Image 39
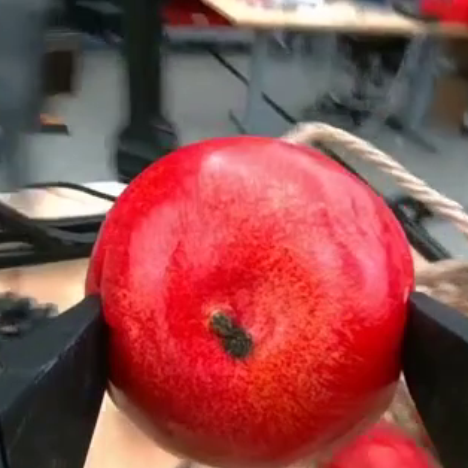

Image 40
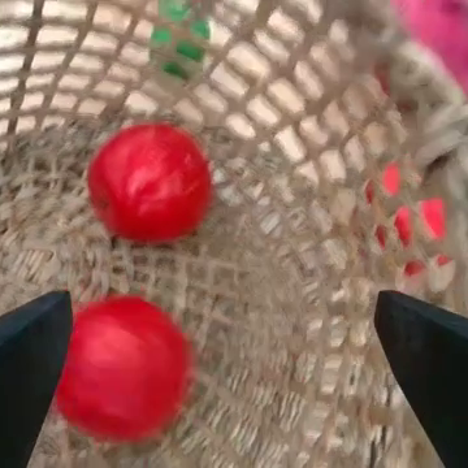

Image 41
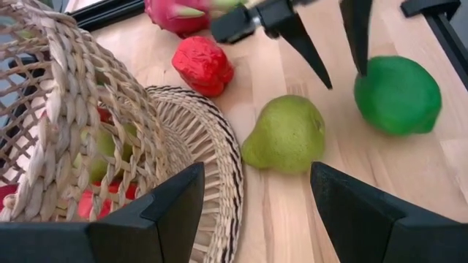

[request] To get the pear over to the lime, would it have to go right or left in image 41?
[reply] right
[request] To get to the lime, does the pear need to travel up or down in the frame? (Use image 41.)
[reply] up
